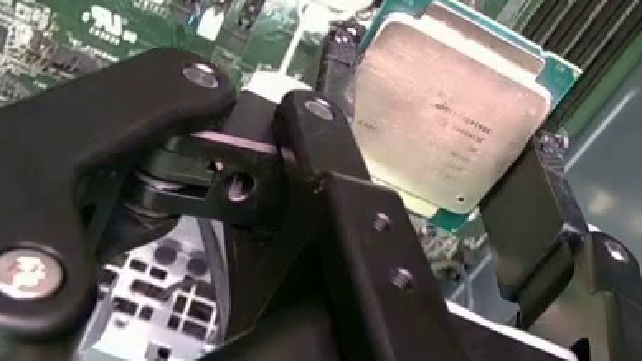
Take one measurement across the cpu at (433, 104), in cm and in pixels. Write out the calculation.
Physical size ~ 4.4 cm
Opposite edges: (357, 62), (521, 154)
Size in pixels = sqrt((521 - 357)**2 + (154 - 62)**2) = 188 px
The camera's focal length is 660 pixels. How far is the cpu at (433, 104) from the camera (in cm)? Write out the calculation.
Depth = focal length * physical size / size in pixels = 660 * 4.4 / 188 = 15.4 cm
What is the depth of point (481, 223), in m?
0.29
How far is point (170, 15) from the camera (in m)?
0.24
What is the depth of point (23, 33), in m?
0.25
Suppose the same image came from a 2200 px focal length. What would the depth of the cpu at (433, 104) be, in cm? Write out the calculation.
Depth = focal length * physical size / size in pixels = 2200 * 4.4 / 188 = 51.5 cm
